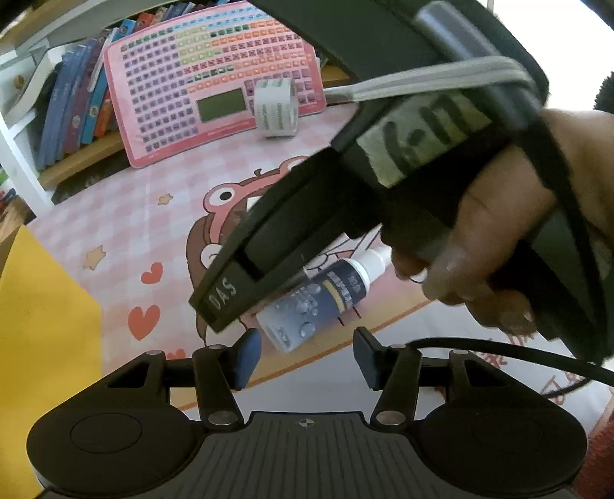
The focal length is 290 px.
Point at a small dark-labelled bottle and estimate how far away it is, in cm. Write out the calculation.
Position in the image: (319, 299)
Edge pixels: (316, 275), (341, 315)
Apparent span = √((341 - 316)² + (315 - 275)²) = 47 px
True span ≈ 3.0 cm
Depth = focal length × true span / apparent span = 290 × 3.0 / 47 = 18.5 cm
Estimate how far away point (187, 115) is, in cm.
34.4
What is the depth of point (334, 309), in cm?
17.7
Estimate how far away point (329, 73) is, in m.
0.42
